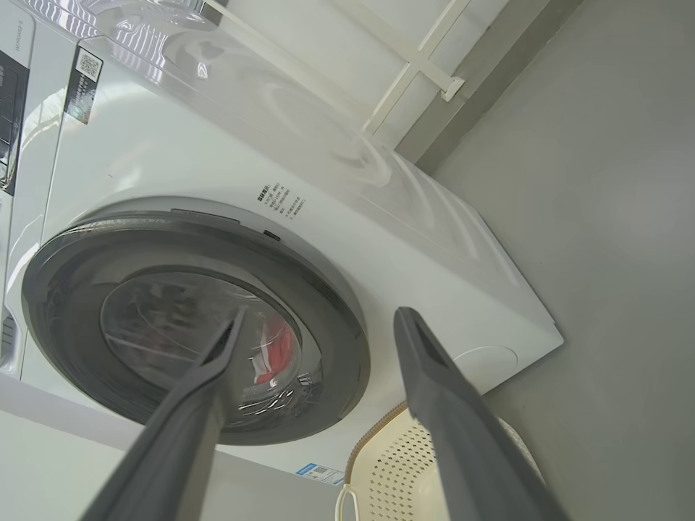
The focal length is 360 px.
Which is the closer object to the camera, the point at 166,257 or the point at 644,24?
the point at 166,257

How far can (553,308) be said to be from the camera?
62.5 centimetres

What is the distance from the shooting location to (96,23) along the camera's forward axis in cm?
34.4

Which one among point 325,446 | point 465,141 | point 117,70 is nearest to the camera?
point 117,70

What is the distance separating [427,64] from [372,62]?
0.18m

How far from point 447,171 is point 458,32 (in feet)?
1.61

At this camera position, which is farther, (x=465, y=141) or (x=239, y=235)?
(x=465, y=141)

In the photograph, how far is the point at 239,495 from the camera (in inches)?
50.34

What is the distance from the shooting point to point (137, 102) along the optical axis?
333 mm

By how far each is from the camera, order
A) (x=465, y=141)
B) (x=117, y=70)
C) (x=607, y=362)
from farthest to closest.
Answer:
(x=465, y=141) > (x=607, y=362) > (x=117, y=70)

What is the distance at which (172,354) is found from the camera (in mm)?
597

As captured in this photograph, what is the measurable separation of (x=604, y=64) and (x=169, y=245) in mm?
955

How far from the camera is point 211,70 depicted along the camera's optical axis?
460 mm

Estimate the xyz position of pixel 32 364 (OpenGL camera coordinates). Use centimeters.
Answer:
(-54.1, -17.7, -53.8)

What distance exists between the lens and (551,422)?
52.9 centimetres

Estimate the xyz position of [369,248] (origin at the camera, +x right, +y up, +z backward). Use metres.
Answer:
(0.026, 0.014, -0.436)

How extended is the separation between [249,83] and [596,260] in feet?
2.01

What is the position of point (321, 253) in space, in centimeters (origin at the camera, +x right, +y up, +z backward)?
(-3.2, 0.8, -43.6)

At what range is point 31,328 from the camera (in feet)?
1.45

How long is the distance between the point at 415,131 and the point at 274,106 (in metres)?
0.95

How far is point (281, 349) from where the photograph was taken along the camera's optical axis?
59.8 cm

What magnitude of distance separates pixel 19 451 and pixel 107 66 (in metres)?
1.93
